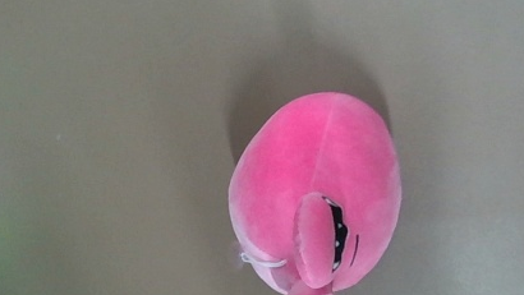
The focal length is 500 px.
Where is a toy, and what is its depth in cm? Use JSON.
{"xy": [313, 211], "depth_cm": 33.4}
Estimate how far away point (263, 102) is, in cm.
48.1
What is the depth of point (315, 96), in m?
0.422
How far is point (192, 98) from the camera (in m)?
0.490
